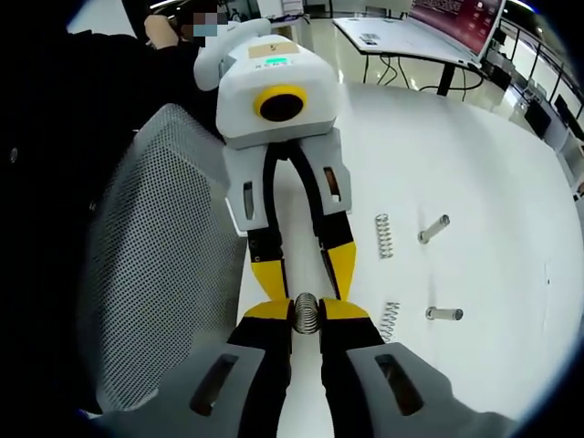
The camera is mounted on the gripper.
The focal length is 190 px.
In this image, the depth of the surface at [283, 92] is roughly 3.0 in.
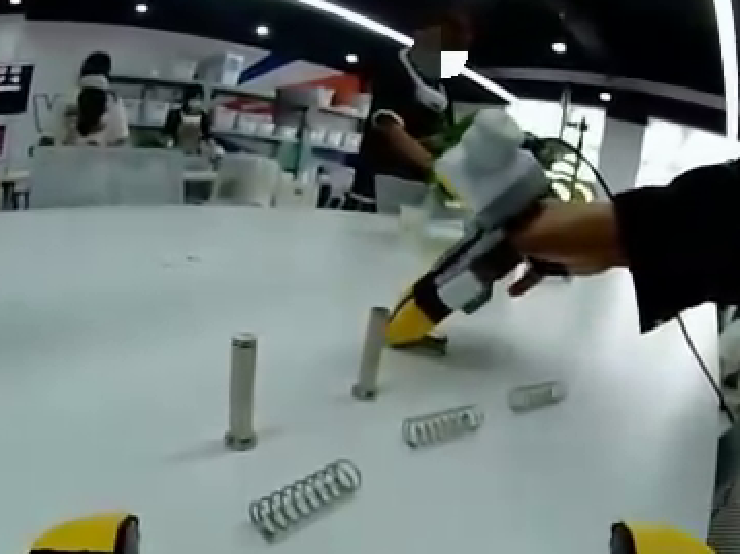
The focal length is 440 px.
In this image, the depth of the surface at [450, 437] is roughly 9.4 in.
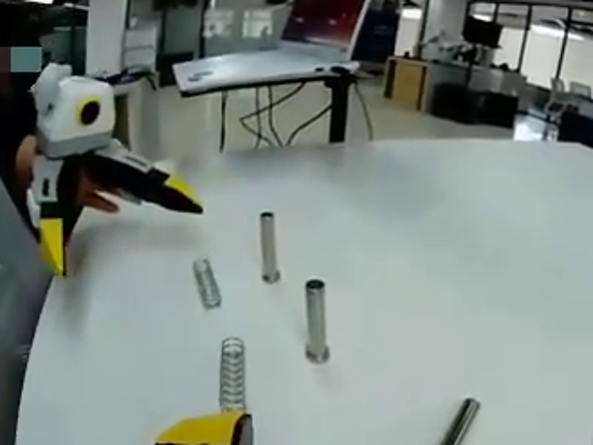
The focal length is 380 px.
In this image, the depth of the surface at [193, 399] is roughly 8.4 in.
